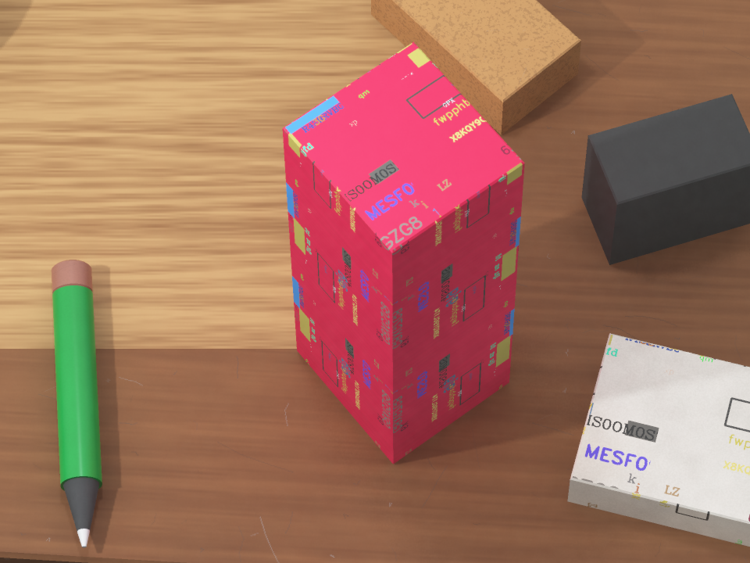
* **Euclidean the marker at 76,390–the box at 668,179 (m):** 0.3
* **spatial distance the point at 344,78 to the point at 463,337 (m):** 0.2
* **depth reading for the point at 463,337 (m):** 1.3
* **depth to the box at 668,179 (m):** 1.4
